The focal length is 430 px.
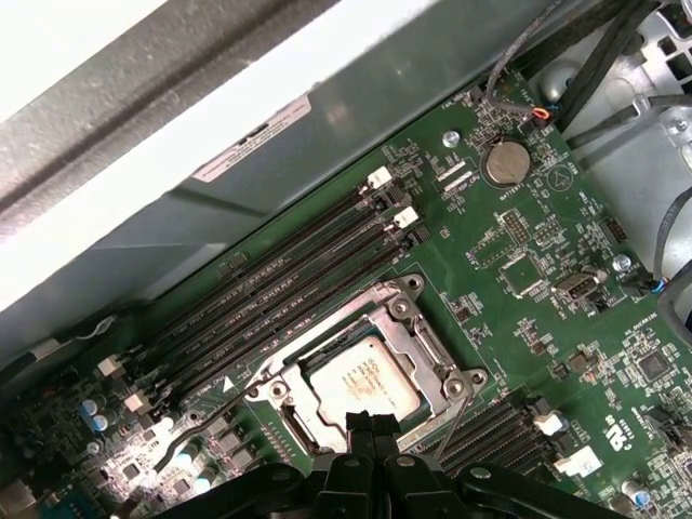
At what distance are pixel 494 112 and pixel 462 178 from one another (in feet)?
0.113

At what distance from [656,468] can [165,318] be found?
253 millimetres

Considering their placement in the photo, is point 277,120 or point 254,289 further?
point 254,289

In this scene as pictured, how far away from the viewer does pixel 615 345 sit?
0.206m

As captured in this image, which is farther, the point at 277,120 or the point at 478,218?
the point at 478,218

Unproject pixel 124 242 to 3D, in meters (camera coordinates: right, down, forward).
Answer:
(-0.055, -0.006, 0.105)

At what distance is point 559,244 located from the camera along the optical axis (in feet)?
0.667

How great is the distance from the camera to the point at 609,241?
0.664 ft

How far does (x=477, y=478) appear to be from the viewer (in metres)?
0.101

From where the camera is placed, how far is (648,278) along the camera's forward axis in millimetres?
192

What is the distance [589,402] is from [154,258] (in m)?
0.208

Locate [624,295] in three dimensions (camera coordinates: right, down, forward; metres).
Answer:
(0.135, 0.015, 0.205)

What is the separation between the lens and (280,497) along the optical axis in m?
0.098

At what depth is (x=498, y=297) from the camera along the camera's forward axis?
0.673 feet

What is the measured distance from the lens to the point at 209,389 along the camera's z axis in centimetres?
20.9

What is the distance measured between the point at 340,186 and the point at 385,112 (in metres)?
0.049

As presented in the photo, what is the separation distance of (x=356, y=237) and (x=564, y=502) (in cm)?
13.6

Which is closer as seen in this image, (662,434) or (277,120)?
(277,120)

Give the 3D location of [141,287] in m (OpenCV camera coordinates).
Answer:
(-0.088, 0.009, 0.182)

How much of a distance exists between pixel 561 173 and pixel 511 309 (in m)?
0.069

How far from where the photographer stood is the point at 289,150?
122 millimetres
